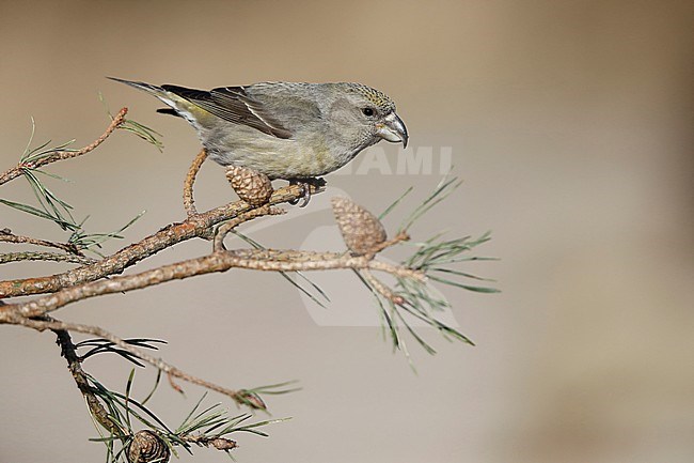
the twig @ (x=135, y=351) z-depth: 23.1 in.
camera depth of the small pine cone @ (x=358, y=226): 24.0 in.
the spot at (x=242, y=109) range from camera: 34.3 in.
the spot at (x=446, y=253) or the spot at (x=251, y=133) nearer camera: The spot at (x=446, y=253).
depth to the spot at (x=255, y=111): 34.3 in.
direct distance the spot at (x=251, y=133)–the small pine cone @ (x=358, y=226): 9.5 in.
